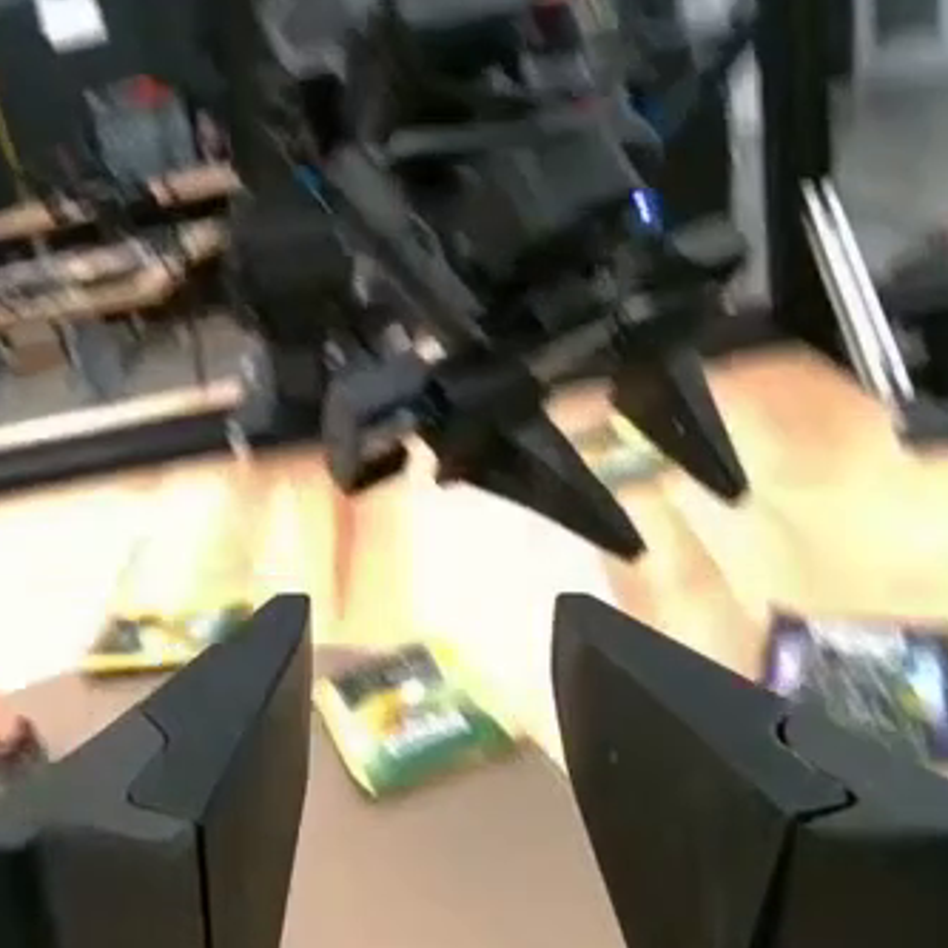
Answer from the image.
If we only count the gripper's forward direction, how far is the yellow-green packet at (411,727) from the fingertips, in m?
0.208 meters.

